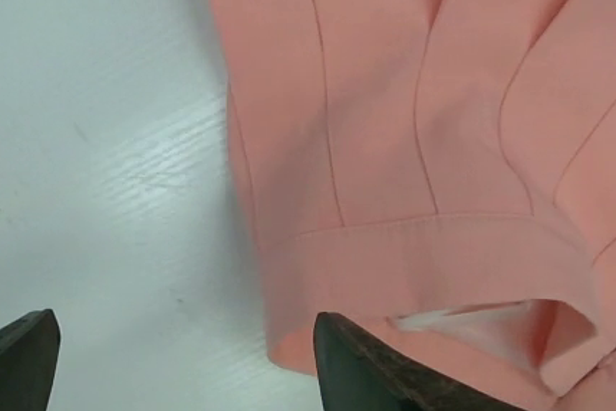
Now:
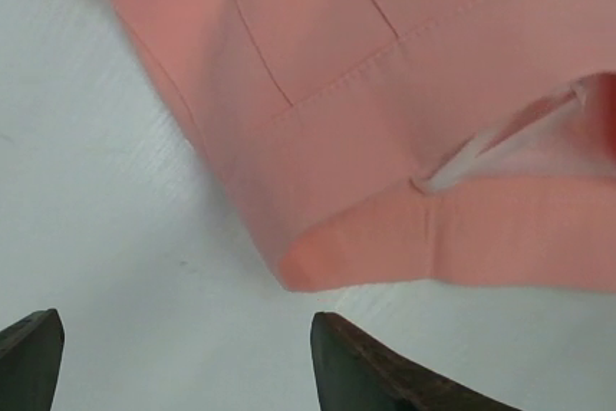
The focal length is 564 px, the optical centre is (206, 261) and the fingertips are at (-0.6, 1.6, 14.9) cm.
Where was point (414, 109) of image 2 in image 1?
[430, 268]
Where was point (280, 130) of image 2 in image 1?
[328, 237]
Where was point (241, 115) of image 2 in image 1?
[300, 211]
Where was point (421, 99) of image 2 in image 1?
[437, 264]
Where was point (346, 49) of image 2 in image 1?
[398, 204]
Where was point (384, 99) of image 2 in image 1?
[411, 252]
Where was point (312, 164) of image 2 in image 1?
[343, 274]
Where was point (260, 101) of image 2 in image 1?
[319, 208]
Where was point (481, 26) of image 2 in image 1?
[493, 232]
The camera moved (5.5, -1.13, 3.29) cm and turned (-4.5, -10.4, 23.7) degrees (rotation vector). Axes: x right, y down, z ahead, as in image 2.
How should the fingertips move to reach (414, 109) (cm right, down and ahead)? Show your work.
Same point in image 1: (430, 268)
Lens distortion: small
Corrected for the turn = (430, 268) rotated by (4.5, 10.4, -23.7) degrees = (531, 101)
Parallax in x = 531 - 414 = 117 px
Pixels from centre = 531 - 206 = 325 px
Depth = (focal length * move right - pixels from centre * move ahead) / parallax = (564 * 5.5 - 325 * 3.29) / 117 = (3102 - 1069.25) / 117 = 2032.75 / 117 = 17.4 cm
Right of the camera = (x - centre x) * depth / focal length = (414 - 206) * 17.4 / 564 = 6.4 cm
Down from the camera = (y - centre y) * depth / focal length = (109 - 261) * 17.4 / 564 = -4.7 cm
From the fingertips = (right, down, depth) - fingertips = (6.4, -4.7, 17.4) - (-0.6, 1.6, 14.9) = (7.0, -6.3, 2.5) cm
Between the fingers? no
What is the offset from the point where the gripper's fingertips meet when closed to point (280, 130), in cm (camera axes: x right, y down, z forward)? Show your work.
Same point in image 1: (328, 237)
Lens distortion: small
Corrected for the turn = (328, 237) rotated by (4.5, 10.4, -23.7) degrees = (408, 119)
Parallax in x = 408 - 280 = 128 px
Pixels from centre = 408 - 206 = 202 px
Depth = (focal length * move right - pixels from centre * move ahead) / parallax = (564 * 5.5 - 202 * 3.29) / 128 = (3102 - 664.58) / 128 = 2437.42 / 128 = 19.0 cm
Right of the camera = (x - centre x) * depth / focal length = (280 - 206) * 19.0 / 564 = 2.5 cm
Down from the camera = (y - centre y) * depth / focal length = (130 - 261) * 19.0 / 564 = -4.4 cm
From the fingertips = (right, down, depth) - fingertips = (2.5, -4.4, 19.0) - (-0.6, 1.6, 14.9) = (3.1, -6.0, 4.1) cm
Between the fingers? no
